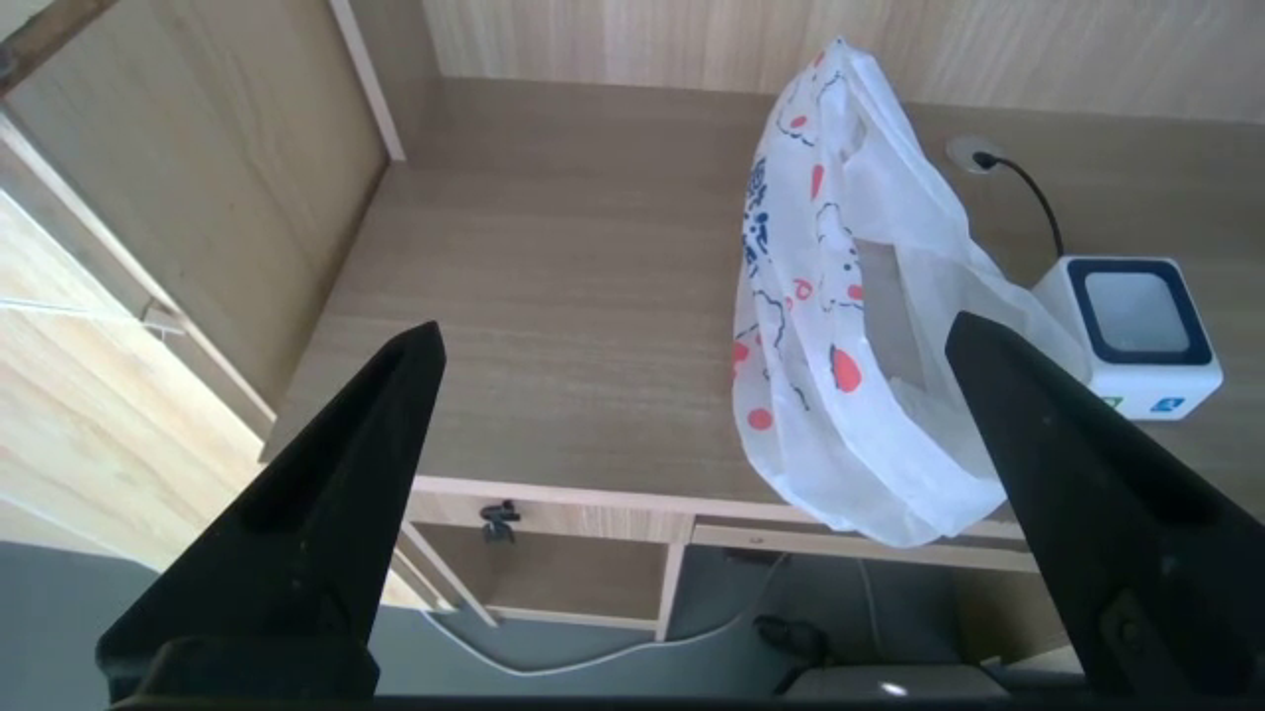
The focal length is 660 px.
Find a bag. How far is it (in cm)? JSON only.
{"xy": [850, 315], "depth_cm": 36.9}
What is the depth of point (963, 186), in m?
0.606
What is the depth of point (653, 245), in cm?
56.3
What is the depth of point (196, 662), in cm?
6.4
